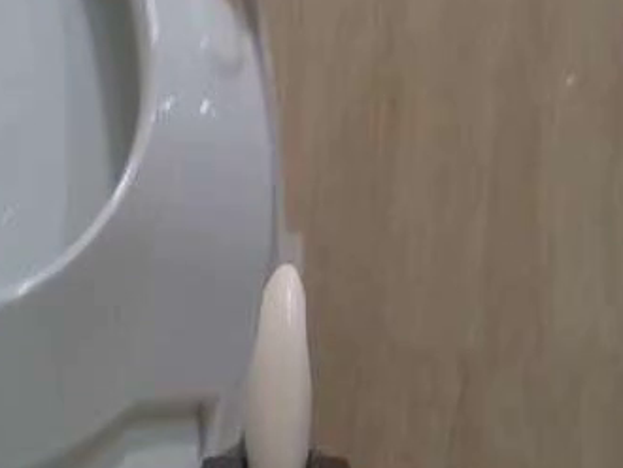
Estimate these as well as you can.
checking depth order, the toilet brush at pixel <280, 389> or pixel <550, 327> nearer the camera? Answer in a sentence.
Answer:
Pretty sure it's the toilet brush at pixel <280, 389>.
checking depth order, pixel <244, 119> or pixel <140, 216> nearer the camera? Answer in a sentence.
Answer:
Pretty sure it's pixel <140, 216>.
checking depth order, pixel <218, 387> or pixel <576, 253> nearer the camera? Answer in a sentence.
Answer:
Pretty sure it's pixel <218, 387>.
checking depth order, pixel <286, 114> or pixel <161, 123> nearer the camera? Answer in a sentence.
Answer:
Pretty sure it's pixel <161, 123>.
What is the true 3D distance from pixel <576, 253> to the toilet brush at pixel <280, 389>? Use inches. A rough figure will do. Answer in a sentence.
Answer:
My estimate is 17 in.
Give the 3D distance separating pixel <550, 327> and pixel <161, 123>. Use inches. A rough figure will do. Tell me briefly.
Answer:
Roughly 15 in in a straight line.
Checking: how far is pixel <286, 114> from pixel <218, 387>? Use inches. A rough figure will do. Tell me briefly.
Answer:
Looks like 17 in.
